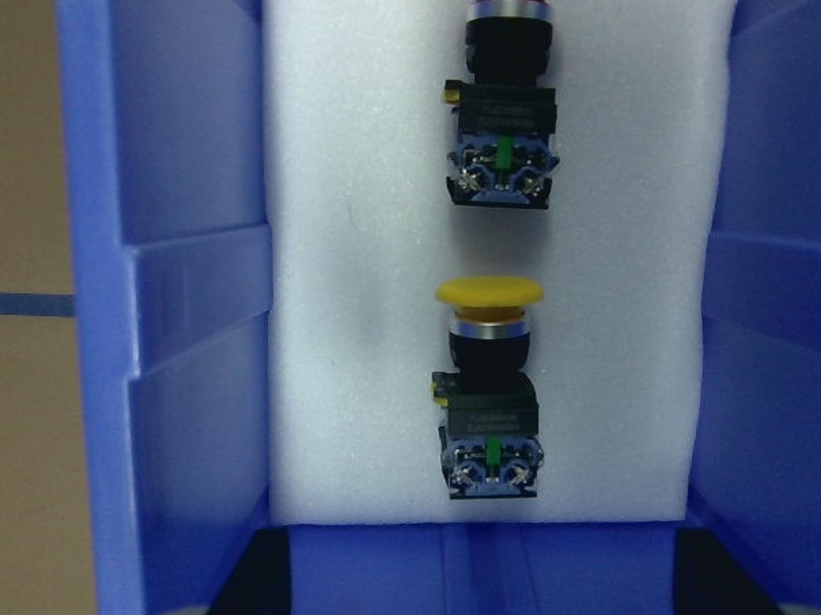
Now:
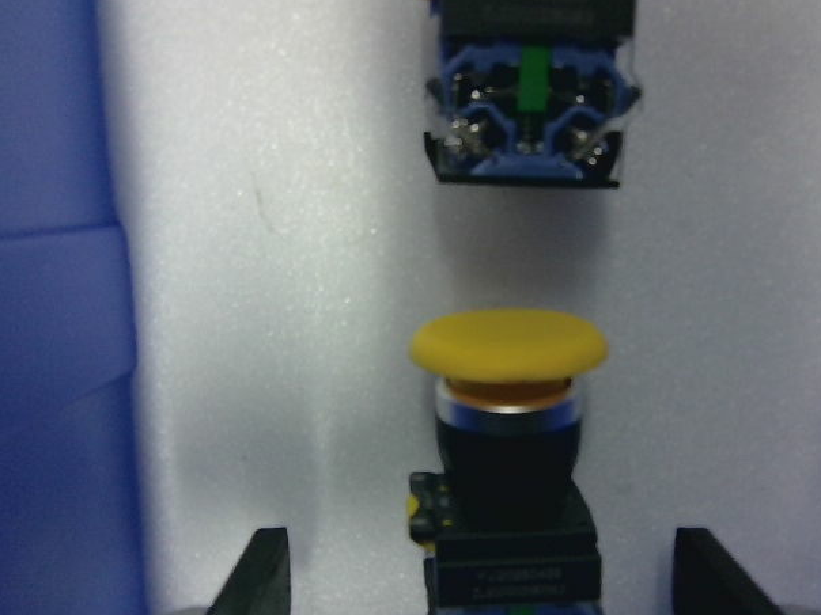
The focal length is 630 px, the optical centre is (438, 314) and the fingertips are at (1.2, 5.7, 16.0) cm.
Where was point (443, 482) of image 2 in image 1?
[452, 376]
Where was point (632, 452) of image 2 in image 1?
[565, 365]
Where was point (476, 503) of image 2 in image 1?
[470, 379]
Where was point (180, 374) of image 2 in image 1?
[298, 311]
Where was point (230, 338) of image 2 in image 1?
[328, 291]
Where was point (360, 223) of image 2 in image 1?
[407, 225]
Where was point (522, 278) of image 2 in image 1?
[500, 259]
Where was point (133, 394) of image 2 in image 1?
[269, 323]
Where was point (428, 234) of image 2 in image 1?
[446, 232]
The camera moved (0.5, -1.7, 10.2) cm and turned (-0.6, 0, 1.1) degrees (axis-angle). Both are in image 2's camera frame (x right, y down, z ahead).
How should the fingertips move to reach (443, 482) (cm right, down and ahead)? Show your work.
In image 1: (452, 376)
Lens distortion: small
Corrected for the turn = (452, 376) rotated by (0.6, 0, -1.1) degrees = (453, 369)
Shift in y = 369 − 482 = -113 px
Pixels from centre = 369 − 314 = 55 px
Depth = (focal length × move down − pixels from centre × move ahead) / shift = (630 × (-1.7) − 55 × 10.2) / (-113) = (-1071 − 561) / (-113) = -1632 / (-113) = 14.4 cm
Right of the camera = (x − centre x) × depth / focal length = (443 − 438) × 14.4 / 630 = 0.1 cm
Down from the camera = (y − centre y) × depth / focal length = (482 − 314) × 14.4 / 630 = 3.8 cm
From the fingertips = (right, down, depth) − fingertips = (0.1, 3.8, 14.4) − (1.2, 5.7, 16.0) = (-1.1, -1.9, -1.6) cm
Between the fingers? no
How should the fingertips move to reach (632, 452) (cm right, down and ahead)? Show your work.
In image 1: (565, 365)
Lens distortion: small
Corrected for the turn = (565, 365) rotated by (0.6, 0, -1.1) degrees = (566, 356)
Shift in y = 356 − 452 = -96 px
Pixels from centre = 356 − 314 = 42 px
Depth = (focal length × move down − pixels from centre × move ahead) / shift = (630 × (-1.7) − 42 × 10.2) / (-96) = (-1071 − 428.4) / (-96) = -1499.4 / (-96) = 15.6 cm
Right of the camera = (x − centre x) × depth / focal length = (632 − 438) × 15.6 / 630 = 4.8 cm
Down from the camera = (y − centre y) × depth / focal length = (452 − 314) × 15.6 / 630 = 3.4 cm
From the fingertips = (right, down, depth) − fingertips = (4.8, 3.4, 15.6) − (1.2, 5.7, 16.0) = (3.6, -2.3, -0.4) cm
Between the fingers? no
